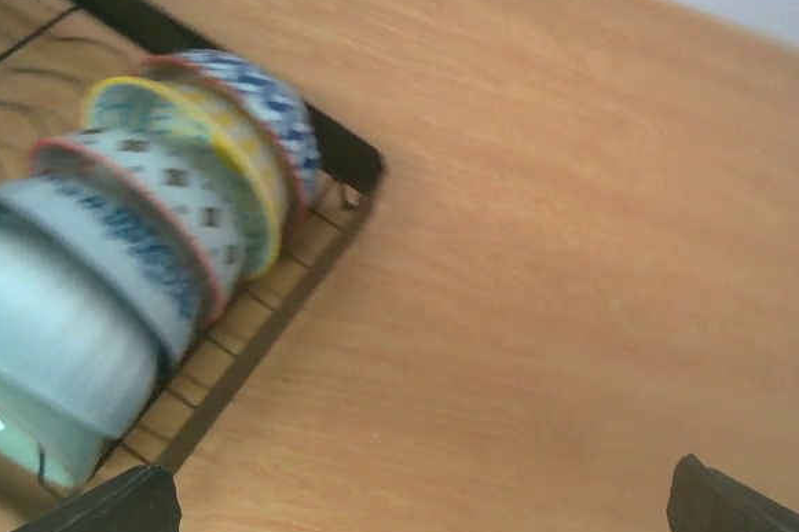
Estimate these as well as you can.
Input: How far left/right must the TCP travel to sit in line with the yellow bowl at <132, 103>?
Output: 0.146 m left
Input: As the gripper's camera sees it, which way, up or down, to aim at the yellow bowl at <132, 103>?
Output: up
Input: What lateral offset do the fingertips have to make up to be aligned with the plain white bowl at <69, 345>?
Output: 0.139 m left
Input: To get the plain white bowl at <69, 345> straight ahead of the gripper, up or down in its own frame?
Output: down
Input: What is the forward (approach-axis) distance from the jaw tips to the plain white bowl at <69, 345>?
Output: ~0.110 m
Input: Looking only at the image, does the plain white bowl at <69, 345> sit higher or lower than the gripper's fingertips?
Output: higher
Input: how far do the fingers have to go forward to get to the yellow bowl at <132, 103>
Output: ~0.212 m
